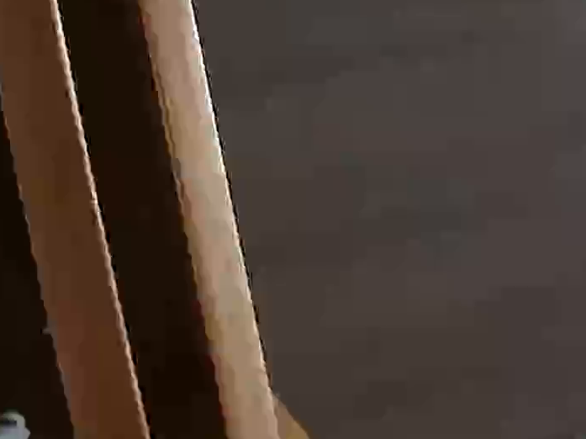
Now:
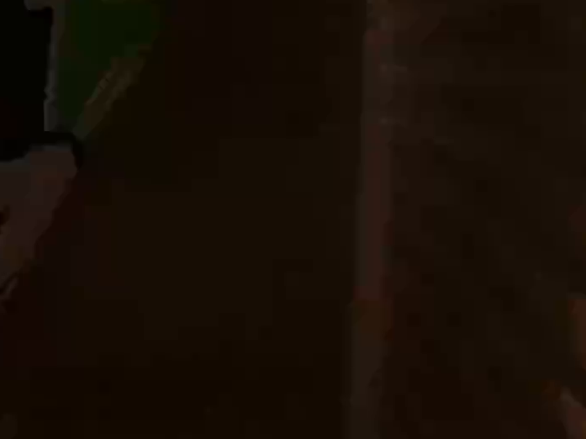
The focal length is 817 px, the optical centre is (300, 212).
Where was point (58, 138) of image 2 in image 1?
out of view
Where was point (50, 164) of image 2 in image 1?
out of view
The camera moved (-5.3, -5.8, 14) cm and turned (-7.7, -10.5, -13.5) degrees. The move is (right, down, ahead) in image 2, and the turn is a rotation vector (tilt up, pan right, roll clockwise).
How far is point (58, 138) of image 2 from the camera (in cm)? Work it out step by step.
Same point in image 1: out of view, so can't triangulate
Depth ≈ 17.4 cm
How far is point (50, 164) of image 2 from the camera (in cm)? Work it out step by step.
Same point in image 1: out of view, so can't triangulate
Depth ≈ 17.4 cm
